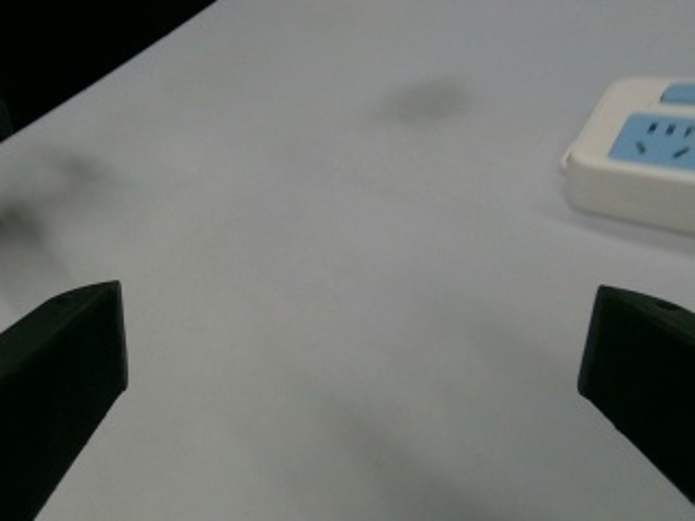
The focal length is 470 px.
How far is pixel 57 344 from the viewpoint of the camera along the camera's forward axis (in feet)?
0.220

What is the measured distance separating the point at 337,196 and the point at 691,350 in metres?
0.221

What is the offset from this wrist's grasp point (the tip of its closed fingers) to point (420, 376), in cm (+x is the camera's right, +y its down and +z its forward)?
(3.1, 4.0, 8.1)

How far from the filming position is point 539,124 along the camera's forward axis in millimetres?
276

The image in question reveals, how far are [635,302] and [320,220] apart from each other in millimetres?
200

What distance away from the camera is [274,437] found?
191mm

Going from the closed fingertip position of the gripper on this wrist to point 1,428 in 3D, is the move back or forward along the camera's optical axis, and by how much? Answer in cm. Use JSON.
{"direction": "back", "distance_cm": 5.7}

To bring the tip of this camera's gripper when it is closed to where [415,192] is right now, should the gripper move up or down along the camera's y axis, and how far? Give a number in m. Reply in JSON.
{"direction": "up", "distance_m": 0.044}

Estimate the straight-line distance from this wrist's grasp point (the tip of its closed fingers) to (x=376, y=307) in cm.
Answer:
11.1

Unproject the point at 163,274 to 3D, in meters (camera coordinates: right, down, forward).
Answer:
(-0.110, 0.008, 0.275)

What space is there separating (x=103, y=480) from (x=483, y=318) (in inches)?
7.04

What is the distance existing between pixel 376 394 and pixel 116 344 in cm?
12.8

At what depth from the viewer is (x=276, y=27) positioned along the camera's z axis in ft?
1.568

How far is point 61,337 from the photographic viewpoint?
0.068 m

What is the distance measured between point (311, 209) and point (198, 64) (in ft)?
0.967

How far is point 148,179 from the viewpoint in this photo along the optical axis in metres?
0.352

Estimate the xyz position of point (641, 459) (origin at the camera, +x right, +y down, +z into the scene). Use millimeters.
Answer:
(93, 63, 158)

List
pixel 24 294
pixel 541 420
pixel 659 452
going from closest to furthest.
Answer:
pixel 659 452
pixel 541 420
pixel 24 294

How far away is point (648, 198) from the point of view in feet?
0.669

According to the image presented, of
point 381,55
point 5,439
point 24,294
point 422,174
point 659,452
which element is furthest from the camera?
point 381,55

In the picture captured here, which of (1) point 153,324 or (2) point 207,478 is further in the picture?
(1) point 153,324

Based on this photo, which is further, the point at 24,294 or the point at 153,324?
the point at 24,294

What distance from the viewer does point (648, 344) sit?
0.080 m

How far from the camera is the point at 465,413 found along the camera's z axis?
18.0 cm

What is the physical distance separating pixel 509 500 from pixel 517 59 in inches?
10.92

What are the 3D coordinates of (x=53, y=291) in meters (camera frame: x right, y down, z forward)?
(-0.192, 0.021, 0.291)

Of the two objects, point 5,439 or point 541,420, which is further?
point 541,420
